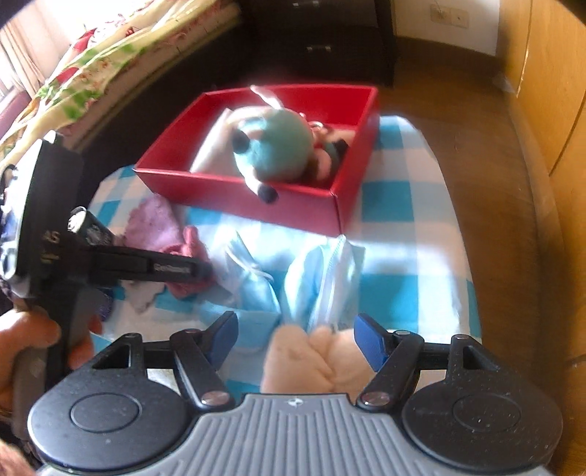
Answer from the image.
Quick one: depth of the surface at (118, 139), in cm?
53.6 cm
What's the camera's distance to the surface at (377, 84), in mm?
830 mm
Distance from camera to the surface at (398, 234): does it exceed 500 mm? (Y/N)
N
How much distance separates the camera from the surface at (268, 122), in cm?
21.0 cm
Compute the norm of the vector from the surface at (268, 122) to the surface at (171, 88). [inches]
25.5 in
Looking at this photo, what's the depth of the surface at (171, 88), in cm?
62.4 cm
